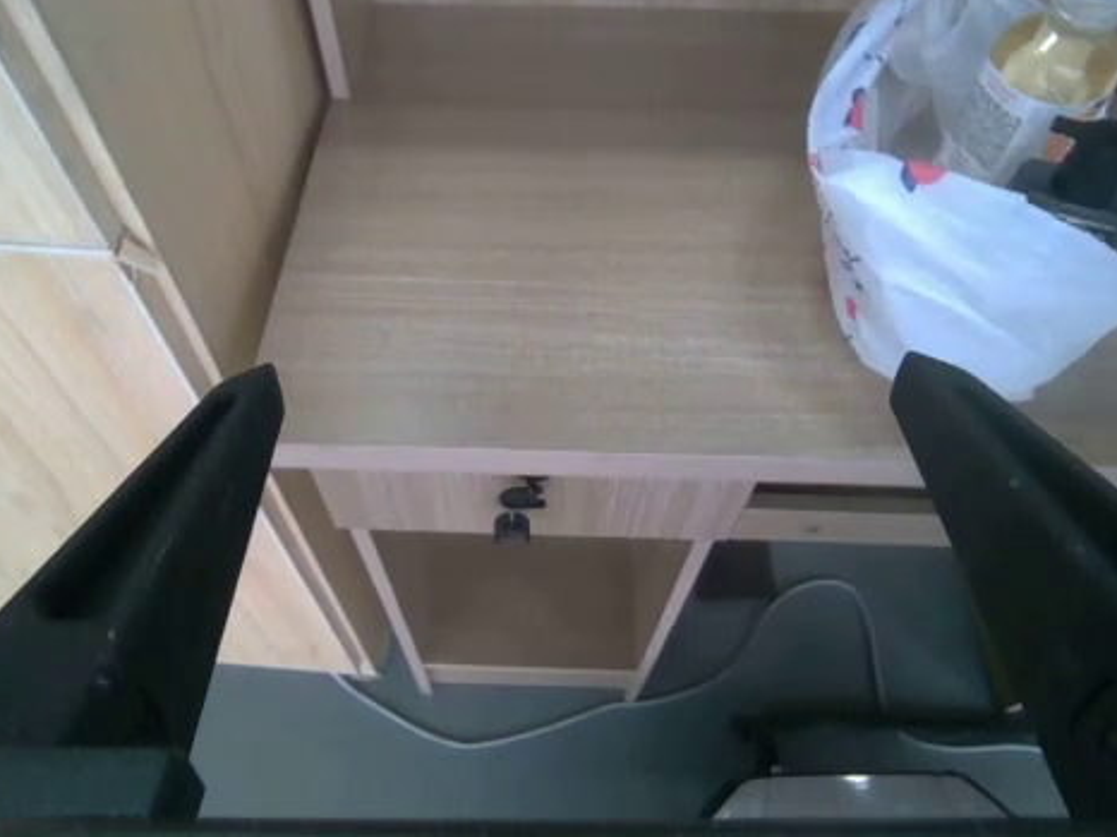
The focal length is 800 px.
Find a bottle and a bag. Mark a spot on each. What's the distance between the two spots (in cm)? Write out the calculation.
Bottle: pixel (1055, 65), depth ≈ 43.8 cm
Bag: pixel (971, 284), depth ≈ 42.0 cm
Gap in the image plane ≈ 13.7 cm
Depth gap = 43.8 − 42.0 = 1.8 cm
Distance = √(gap in the image plane² + depth gap²) = √(13.7² + 1.8²) = 13.8 cm
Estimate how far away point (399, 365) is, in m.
0.493
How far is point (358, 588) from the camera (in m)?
0.893
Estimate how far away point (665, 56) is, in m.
0.674
